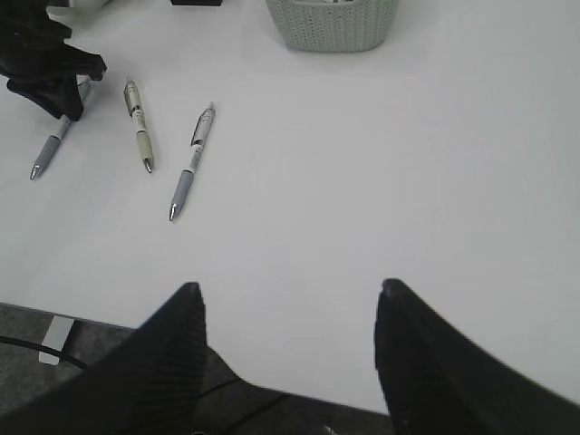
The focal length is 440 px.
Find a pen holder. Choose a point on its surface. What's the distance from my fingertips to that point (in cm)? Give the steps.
Where the fingertips would meet: at (287, 293), depth ≈ 12.1 cm
Pen holder: at (311, 26), depth ≈ 48.4 cm
Forward = object depth − fingertip depth = 48.4 − 12.1 = 36.3 cm
Right of the fingertips ≈ 2.2 cm
Down from the fingertips ≈ -21.4 cm
Total distance = √(forward² + right² + down²) = √(36.3² + 2.2² + (-21.4)²) = 42.2 cm
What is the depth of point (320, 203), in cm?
42.9
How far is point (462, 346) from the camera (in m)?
0.084
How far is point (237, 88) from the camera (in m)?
0.519
